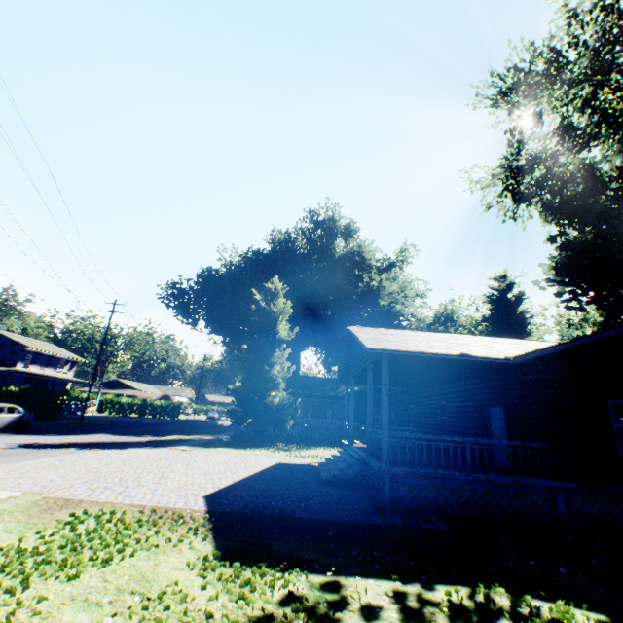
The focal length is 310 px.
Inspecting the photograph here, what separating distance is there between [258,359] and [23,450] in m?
14.4

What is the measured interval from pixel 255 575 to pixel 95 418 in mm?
44037

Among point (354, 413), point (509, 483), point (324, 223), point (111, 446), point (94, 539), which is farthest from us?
point (324, 223)

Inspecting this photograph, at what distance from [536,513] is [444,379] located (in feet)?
20.2

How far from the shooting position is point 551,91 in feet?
62.0

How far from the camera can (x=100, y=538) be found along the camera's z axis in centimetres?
550

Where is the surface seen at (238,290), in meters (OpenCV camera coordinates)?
(-11.61, -3.30, 49.19)

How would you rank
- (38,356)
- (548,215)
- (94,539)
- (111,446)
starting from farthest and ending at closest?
(38,356), (548,215), (111,446), (94,539)

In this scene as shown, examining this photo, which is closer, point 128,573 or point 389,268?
point 128,573

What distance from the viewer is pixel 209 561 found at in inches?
197

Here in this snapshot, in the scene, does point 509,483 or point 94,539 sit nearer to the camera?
point 94,539

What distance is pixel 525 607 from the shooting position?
4.45 metres

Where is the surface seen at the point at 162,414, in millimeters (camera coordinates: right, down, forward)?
(-25588, 17587, 53344)

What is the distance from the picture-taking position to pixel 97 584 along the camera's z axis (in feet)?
14.0

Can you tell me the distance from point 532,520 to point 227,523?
846cm

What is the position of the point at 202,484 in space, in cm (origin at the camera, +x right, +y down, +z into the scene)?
(-348, 554, 998)

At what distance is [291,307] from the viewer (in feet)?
148

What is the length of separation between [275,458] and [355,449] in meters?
5.35

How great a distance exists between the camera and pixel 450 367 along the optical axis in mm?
11938

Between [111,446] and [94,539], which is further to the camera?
[111,446]

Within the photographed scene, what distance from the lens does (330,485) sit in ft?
37.1

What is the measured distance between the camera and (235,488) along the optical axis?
9812 mm

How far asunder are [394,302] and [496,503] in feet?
120
